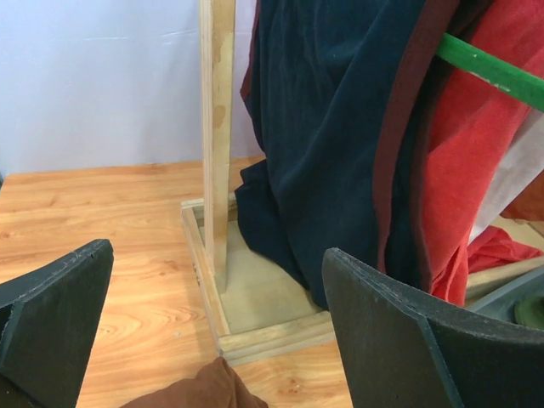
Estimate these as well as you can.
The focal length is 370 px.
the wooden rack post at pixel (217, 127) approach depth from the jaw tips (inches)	6.8
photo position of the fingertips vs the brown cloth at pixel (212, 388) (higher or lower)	higher
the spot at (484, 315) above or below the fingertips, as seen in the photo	below
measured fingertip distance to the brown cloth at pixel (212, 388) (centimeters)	26.7
